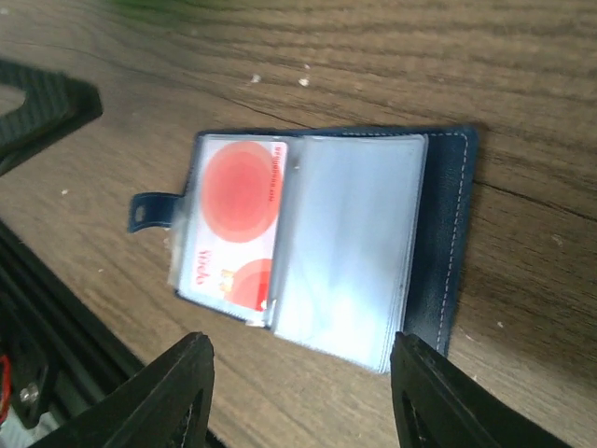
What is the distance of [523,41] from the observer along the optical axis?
0.14m

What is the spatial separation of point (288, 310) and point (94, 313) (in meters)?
0.19

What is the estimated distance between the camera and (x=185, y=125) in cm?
23.5

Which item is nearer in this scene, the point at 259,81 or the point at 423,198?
the point at 423,198

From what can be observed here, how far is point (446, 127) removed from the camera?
0.15m

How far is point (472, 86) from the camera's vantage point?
0.15 m

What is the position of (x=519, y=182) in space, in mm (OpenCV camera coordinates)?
(83, -16, 135)

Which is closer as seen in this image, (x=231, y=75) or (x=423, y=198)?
(x=423, y=198)

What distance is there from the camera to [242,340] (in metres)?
0.20

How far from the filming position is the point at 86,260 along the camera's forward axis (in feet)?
0.94

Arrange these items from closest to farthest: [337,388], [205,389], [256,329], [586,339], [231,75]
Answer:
[205,389] → [586,339] → [337,388] → [256,329] → [231,75]

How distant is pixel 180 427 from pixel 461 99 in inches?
5.89

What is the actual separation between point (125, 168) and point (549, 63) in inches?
10.12

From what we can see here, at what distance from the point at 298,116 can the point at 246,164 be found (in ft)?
0.12

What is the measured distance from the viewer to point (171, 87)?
0.24 meters

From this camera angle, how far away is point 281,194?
0.588 feet

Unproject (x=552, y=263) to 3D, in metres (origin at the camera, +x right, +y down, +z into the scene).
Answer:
(0.091, 0.014, 0.128)

